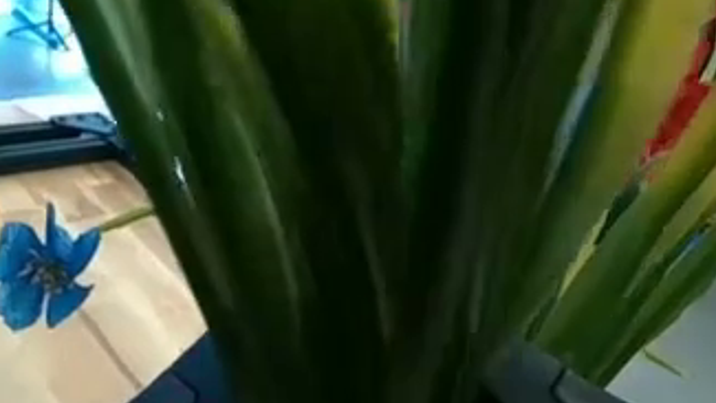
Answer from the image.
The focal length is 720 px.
Prompt: Please tell me whether pixel (203,42) or pixel (104,355) is farther from the camera. Answer in a sentence.
Response: Comparing how far pixel (203,42) and pixel (104,355) are from the camera, the farther is pixel (104,355).

Prompt: Can you estimate how far pixel (203,42) is from pixel (602,60)? Answer in a sentence.
Response: The distance of pixel (602,60) from pixel (203,42) is about 35 millimeters.

Prompt: distance from pixel (104,355) to pixel (302,311)? Answer in a sentence.
Response: The straight-line distance between pixel (104,355) and pixel (302,311) is 414 millimeters.

Prompt: How far is pixel (602,60) from where the picture was taken? Answer in a sentence.
Response: The distance from the camera to pixel (602,60) is 66 millimeters.

Prompt: Camera-to-pixel (302,311) range? Answer in a sentence.
Response: In this image, the depth of pixel (302,311) is roughly 70 millimeters.

Prompt: how far between pixel (690,42) and pixel (527,146)
Answer in a sentence.
Response: The distance separating pixel (690,42) and pixel (527,146) is roughly 18 millimeters.

